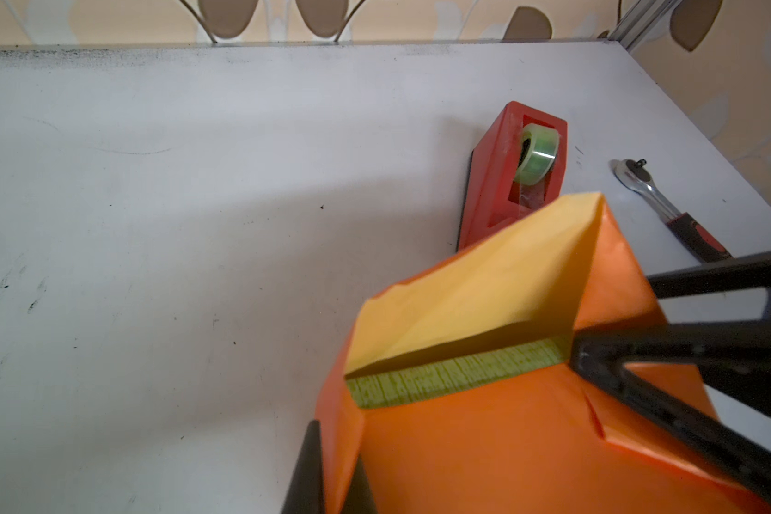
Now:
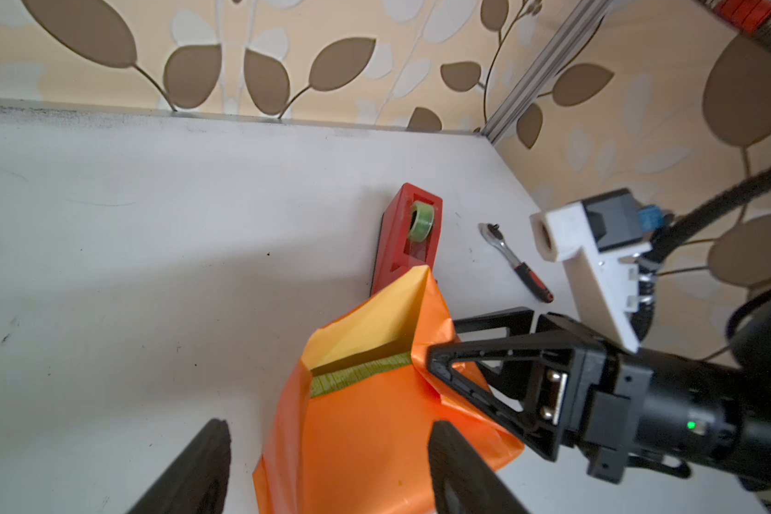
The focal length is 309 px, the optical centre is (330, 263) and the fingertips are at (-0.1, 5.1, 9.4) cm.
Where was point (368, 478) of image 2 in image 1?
out of view
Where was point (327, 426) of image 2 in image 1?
[392, 465]
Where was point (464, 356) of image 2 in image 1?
[653, 352]
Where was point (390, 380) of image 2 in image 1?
[516, 391]
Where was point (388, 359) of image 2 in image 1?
[510, 352]
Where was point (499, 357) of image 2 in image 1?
[747, 360]
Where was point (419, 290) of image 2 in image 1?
[587, 231]
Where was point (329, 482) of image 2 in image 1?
out of view
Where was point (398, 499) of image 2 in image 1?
out of view
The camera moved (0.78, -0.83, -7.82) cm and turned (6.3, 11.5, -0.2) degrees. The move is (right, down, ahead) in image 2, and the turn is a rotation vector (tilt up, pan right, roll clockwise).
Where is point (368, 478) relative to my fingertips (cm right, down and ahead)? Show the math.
Same point in image 1: out of view, so can't triangulate
Depth by eye ≈ 16.3 cm
Right of the camera ≈ 2.0 cm
Down from the camera ≈ 10.7 cm
From the fingertips = (right, down, depth) − fingertips = (2.0, 10.7, 16.3) − (-0.1, 5.1, 9.4) = (2.1, 5.6, 6.9) cm
Between the fingers? no
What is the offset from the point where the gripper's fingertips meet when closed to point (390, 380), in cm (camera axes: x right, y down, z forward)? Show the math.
Same point in image 1: (516, 391)
Lens distortion: small
Without the rotation = (516, 391) rotated by (-6.3, -11.5, 0.2) degrees = (446, 419)
Disparity in x = 446 − 390 = 56 px
Pixels from centre = 446 − 330 = 116 px
Depth = (focal length × move right − pixels from centre × move ahead) / disparity = (309 × 0.78 − 116 × (-7.82)) / 56 = (241.02 − (-907.12)) / 56 = 1148.14 / 56 = 20.5 cm
Right of the camera ≈ 4.0 cm
Down from the camera ≈ 7.3 cm
From the fingertips = (right, down, depth) − fingertips = (4.0, 7.3, 20.5) − (-0.1, 5.1, 9.4) = (4.1, 2.2, 11.1) cm
Between the fingers? no
